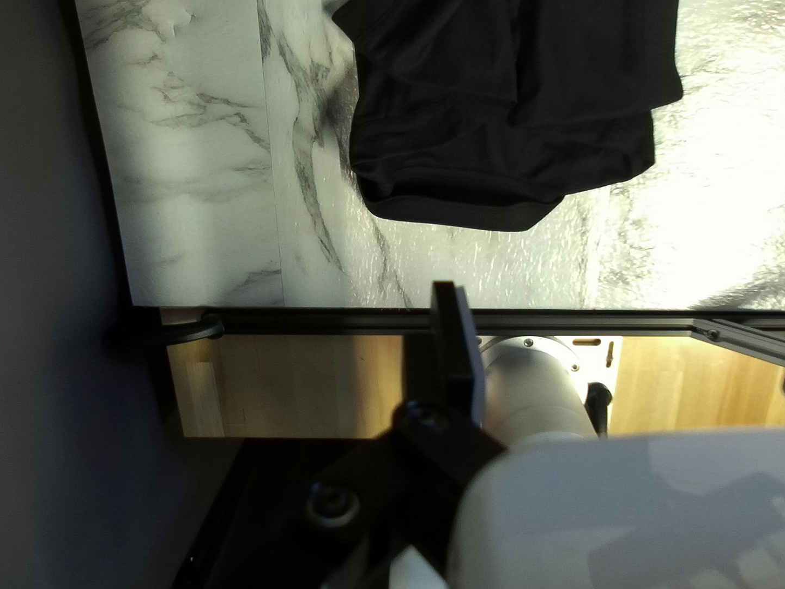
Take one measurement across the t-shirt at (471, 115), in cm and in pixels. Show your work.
Actual size ~ 24.8 cm
Opposite edges: (354, 115), (650, 115)
Apparent size = 650 - 354 = 296 px
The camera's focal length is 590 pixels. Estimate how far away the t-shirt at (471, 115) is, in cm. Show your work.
Depth = focal length * actual size / apparent size = 590 * 24.8 / 296 = 49.4 cm
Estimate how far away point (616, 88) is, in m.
0.478
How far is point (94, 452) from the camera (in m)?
0.576
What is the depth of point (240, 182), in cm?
55.3
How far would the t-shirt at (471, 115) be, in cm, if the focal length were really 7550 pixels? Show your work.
Depth = focal length * actual size / apparent size = 7550 * 24.8 / 296 = 632.6 cm
